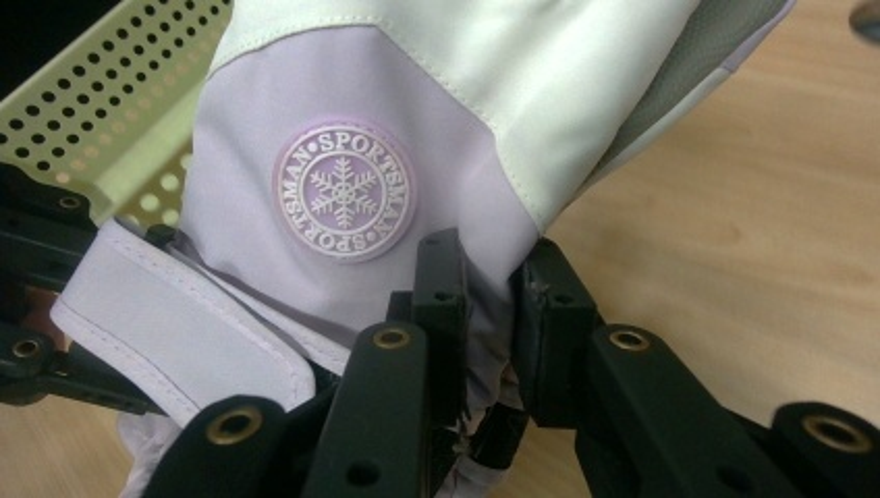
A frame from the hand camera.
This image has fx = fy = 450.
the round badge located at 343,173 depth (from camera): 10 centimeters
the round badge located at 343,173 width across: 3 centimeters
